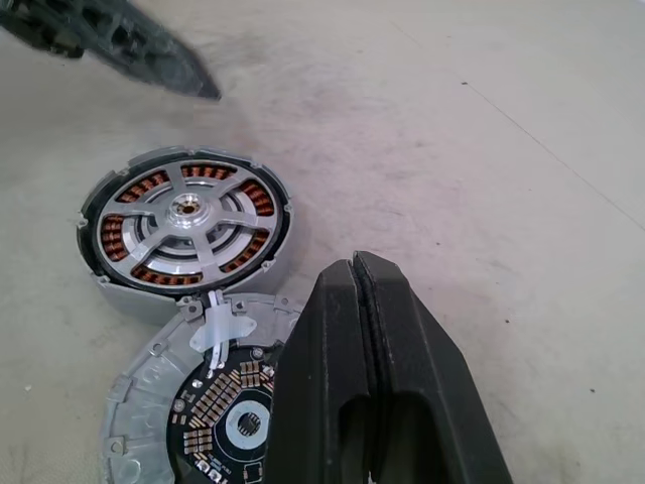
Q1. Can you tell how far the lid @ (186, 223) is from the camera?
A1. 15.6 cm

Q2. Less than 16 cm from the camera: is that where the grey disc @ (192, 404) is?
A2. yes

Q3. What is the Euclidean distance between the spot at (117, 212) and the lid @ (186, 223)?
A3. 2.9 cm

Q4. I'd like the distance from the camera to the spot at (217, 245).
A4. 15.7 cm

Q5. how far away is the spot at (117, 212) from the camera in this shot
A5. 15.8 cm

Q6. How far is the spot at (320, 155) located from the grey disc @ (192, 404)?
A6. 15.1 cm

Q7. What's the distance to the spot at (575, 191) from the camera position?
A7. 22.7 cm

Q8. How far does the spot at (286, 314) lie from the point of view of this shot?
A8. 12.8 cm

